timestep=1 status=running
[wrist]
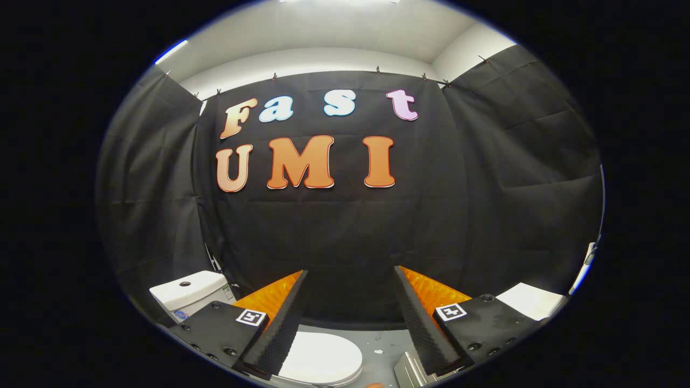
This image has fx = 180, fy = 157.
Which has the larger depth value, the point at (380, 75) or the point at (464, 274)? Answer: the point at (380, 75)
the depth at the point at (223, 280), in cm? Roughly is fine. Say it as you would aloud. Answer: fifty-two centimetres
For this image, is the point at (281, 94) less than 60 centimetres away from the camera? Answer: no
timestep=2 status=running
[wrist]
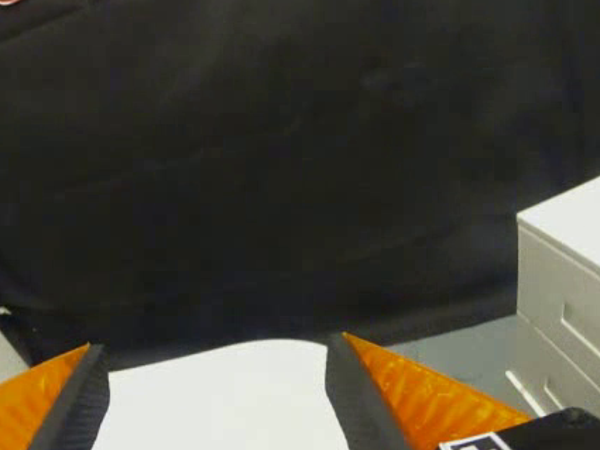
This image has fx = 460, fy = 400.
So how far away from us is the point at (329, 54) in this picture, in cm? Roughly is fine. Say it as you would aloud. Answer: eighty-eight centimetres
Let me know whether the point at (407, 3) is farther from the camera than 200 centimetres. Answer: no
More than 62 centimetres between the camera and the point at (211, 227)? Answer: yes
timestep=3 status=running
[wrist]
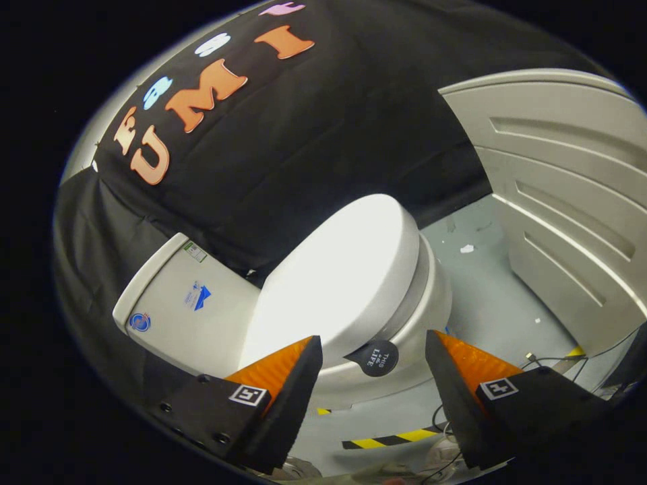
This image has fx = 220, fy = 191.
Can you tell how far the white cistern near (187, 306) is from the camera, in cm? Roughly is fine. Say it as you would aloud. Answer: forty-six centimetres
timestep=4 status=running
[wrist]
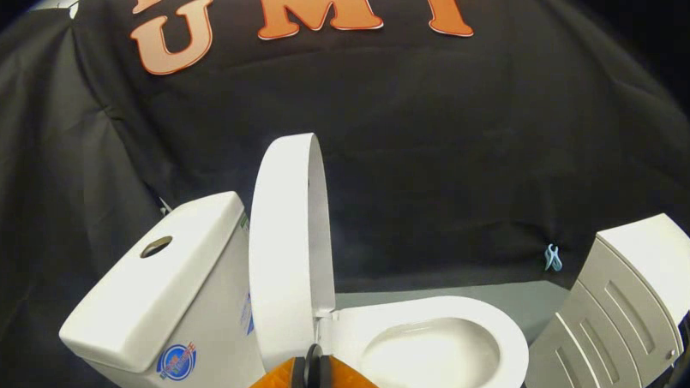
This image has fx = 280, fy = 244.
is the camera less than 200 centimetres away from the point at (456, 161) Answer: yes
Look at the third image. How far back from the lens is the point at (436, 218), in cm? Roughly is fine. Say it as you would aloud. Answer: ninety-nine centimetres
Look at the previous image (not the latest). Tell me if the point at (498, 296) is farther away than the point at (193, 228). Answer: no
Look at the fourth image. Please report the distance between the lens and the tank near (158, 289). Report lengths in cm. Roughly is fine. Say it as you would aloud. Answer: twenty-two centimetres
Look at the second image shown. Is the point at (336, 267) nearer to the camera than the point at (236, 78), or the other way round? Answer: the point at (236, 78)
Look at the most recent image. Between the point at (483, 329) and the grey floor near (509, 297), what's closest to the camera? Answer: the point at (483, 329)
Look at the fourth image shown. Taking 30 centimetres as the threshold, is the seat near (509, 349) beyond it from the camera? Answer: yes
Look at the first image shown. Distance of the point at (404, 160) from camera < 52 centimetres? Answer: no
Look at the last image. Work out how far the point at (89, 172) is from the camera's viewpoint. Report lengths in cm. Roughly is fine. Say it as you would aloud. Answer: sixty-eight centimetres
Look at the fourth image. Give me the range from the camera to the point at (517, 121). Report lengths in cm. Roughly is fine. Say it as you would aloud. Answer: eighty-eight centimetres
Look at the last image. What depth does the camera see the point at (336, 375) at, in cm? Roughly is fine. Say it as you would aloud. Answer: ten centimetres
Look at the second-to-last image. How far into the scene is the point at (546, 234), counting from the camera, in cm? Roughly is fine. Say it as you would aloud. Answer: twenty-one centimetres
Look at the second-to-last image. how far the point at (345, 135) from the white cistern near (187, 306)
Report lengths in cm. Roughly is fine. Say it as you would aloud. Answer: eighty-seven centimetres
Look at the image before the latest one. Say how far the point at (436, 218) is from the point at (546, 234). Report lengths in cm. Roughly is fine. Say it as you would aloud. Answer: eighty-two centimetres
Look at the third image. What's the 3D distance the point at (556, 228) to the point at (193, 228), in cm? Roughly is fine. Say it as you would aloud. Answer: one hundred fifty-eight centimetres
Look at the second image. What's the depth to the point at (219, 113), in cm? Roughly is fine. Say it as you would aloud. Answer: ninety-three centimetres
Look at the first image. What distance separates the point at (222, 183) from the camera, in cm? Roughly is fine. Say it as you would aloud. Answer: ninety-nine centimetres
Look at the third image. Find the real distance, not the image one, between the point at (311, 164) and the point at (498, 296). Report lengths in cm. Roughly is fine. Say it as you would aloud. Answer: ninety-two centimetres
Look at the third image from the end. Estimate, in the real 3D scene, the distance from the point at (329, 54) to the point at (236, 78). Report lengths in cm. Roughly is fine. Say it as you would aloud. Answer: twenty centimetres
